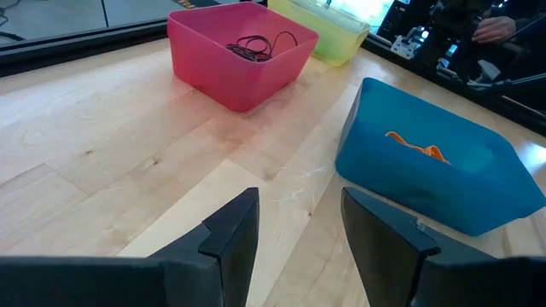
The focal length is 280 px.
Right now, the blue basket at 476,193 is 0.218 m from the gripper tips.
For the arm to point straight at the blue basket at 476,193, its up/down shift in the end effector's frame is 0.059 m down.
